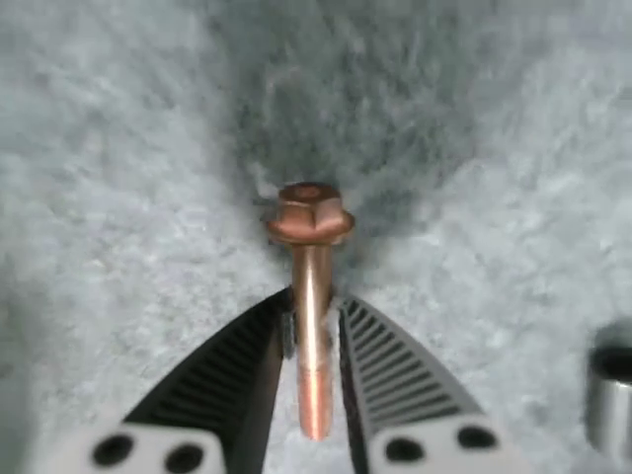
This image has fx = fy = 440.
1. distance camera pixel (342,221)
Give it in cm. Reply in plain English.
About 10.5 centimetres from the camera.
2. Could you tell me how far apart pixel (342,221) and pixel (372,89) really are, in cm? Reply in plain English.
Somewhere around 3.2 centimetres.
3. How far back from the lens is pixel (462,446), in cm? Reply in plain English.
It's 7.4 centimetres away.
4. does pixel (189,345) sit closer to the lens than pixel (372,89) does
no
